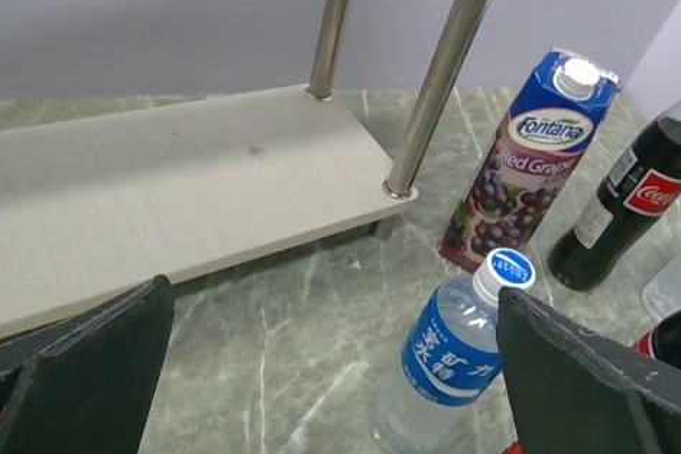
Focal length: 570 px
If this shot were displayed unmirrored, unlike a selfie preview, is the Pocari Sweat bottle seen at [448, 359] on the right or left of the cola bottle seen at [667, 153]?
left
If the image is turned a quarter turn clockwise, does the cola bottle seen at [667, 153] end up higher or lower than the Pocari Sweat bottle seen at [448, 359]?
lower
